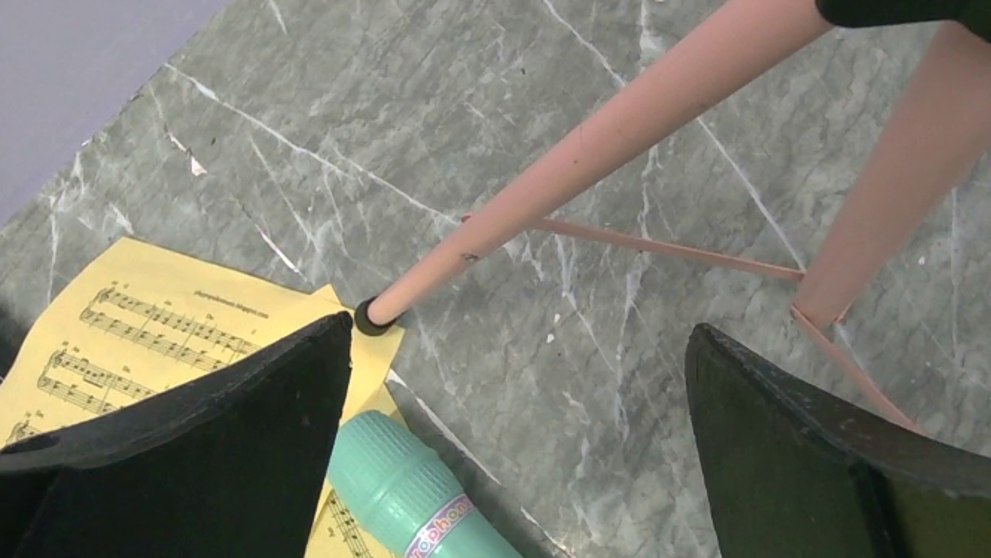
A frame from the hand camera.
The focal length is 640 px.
Query: To line the yellow sheet music at pixel (x=152, y=320) up vertically with the mint-green tube at pixel (x=435, y=521) in the picture, must the yellow sheet music at pixel (x=152, y=320) slide to the right?
Result: yes
Query: If a gripper meant to grasp the rightmost of the mint-green tube at pixel (x=435, y=521) or the yellow sheet music at pixel (x=152, y=320) in the image slipped onto the other one, which did it end up grasping?
Result: the yellow sheet music
